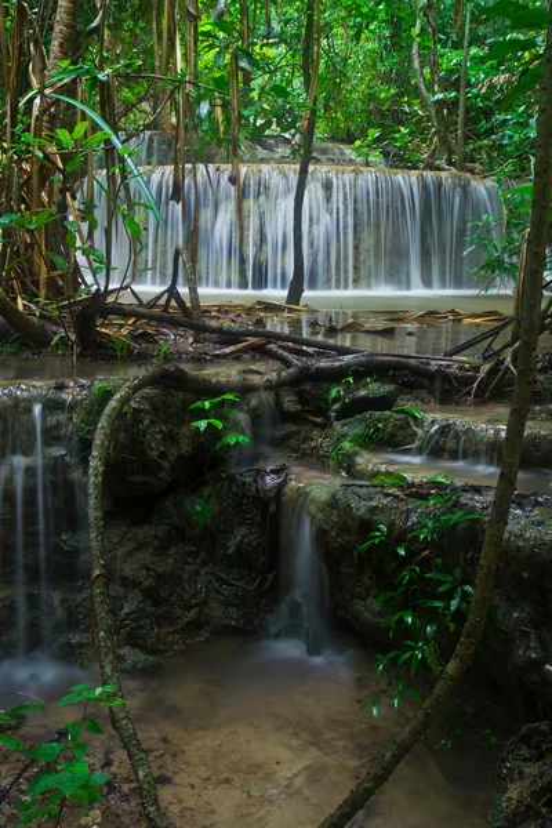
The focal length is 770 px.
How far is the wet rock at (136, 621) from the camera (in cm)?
393.6
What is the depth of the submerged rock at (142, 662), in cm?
374.6
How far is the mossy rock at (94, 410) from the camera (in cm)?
416.0
